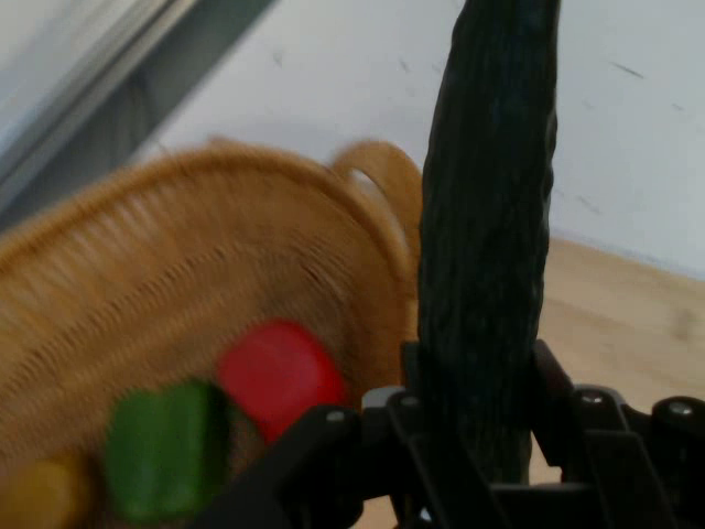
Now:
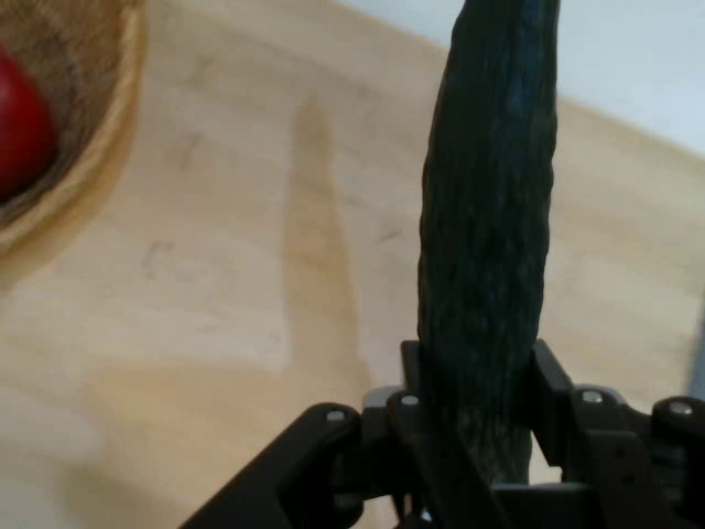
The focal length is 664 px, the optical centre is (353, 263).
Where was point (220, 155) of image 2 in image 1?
hidden
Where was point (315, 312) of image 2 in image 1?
out of view
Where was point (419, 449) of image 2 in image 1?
on the gripper
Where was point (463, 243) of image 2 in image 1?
moved
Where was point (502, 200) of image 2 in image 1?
moved
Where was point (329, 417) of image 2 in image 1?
on the gripper
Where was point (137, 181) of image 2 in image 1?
hidden
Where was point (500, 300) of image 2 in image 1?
moved
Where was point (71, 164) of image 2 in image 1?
hidden
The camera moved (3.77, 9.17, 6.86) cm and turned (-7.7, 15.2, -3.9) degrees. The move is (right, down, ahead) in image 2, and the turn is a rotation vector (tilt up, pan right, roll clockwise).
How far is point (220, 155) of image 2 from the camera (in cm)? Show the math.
Match in image 1: hidden, so can't triangulate
Depth: about 36.0 cm
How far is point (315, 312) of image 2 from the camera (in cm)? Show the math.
Match in image 1: out of view, so can't triangulate
Depth: about 34.6 cm
